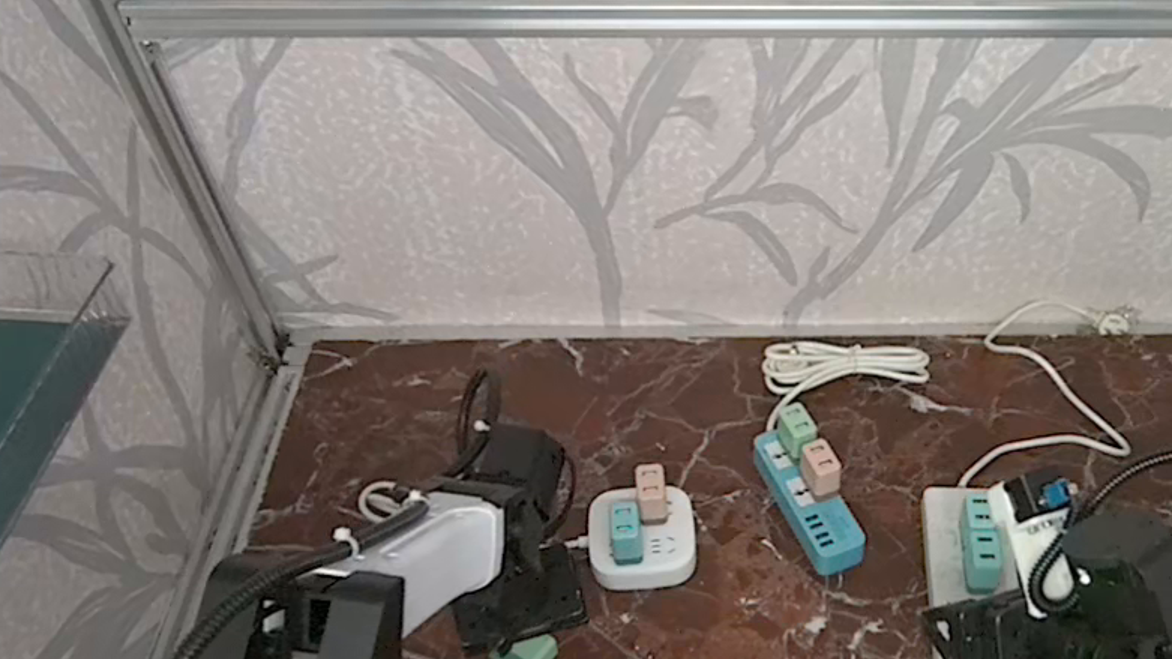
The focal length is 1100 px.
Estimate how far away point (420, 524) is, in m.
0.66
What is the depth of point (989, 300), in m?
1.27
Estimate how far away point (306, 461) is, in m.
1.14
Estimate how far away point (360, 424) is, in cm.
117.8
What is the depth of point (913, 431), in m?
1.17
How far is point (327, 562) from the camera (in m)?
0.58
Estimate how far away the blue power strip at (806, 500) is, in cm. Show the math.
Endpoints: (767, 430), (845, 571)
Physical span: about 16.4 cm
Span in the image = sqrt((845 - 767)^2 + (571 - 430)^2) = 161 px
Depth = focal length * physical span / span in the image = 1100 * 16.4 / 161 = 112.0 cm
